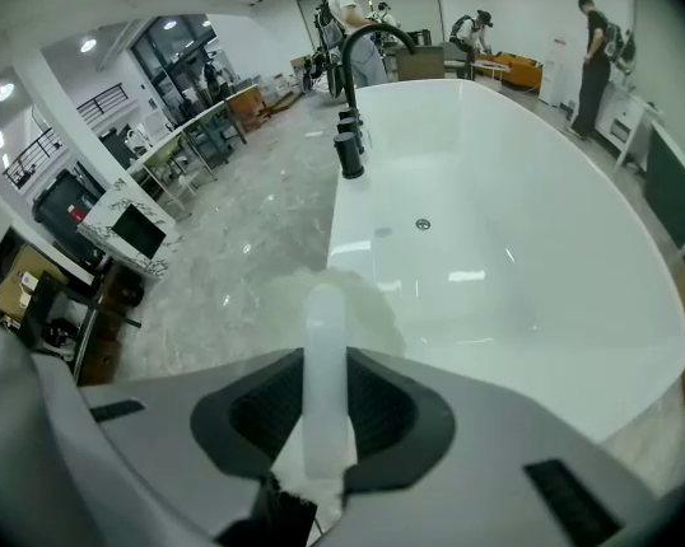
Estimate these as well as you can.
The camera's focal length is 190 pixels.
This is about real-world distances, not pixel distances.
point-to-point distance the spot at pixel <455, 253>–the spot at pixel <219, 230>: 1.62 meters
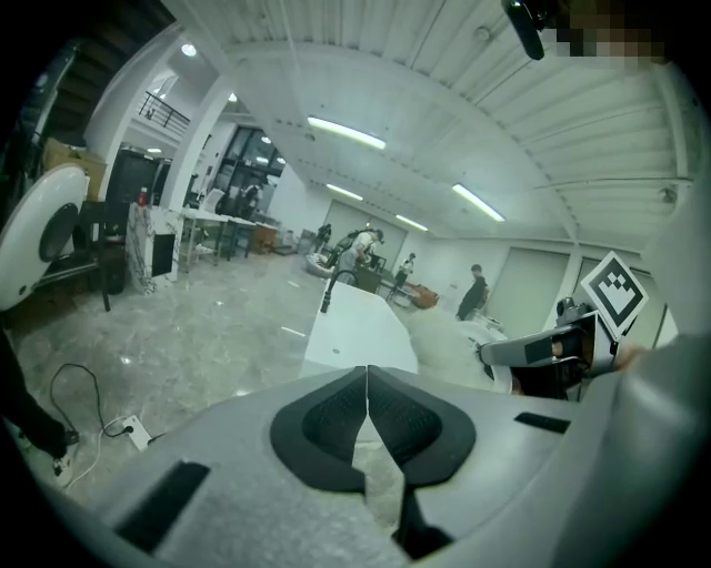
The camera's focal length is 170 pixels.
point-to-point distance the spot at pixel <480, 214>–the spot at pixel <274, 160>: 7.41 meters
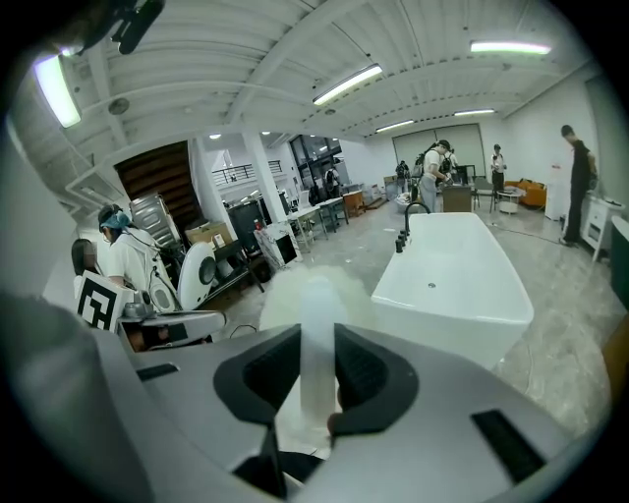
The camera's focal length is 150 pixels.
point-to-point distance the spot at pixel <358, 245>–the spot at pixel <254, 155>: 2.50 meters
